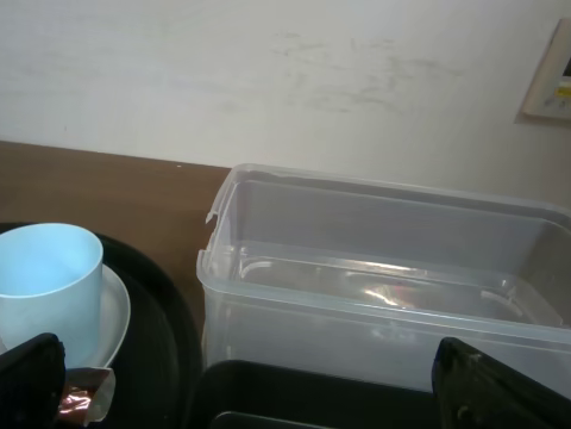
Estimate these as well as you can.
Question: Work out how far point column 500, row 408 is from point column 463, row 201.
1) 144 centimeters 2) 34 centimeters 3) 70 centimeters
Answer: 2) 34 centimeters

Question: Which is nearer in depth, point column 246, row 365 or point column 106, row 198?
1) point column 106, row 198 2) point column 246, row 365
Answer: 2) point column 246, row 365

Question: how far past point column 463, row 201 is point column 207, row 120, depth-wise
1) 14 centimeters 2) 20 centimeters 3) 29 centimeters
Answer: 2) 20 centimeters

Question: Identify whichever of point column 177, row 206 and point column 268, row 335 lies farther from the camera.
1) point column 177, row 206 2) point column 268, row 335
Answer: 1) point column 177, row 206

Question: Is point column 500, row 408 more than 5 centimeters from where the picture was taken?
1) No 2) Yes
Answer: 2) Yes

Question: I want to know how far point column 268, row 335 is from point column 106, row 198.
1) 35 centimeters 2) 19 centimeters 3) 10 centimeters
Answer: 1) 35 centimeters

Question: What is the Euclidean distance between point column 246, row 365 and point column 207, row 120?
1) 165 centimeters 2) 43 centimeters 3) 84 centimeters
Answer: 2) 43 centimeters

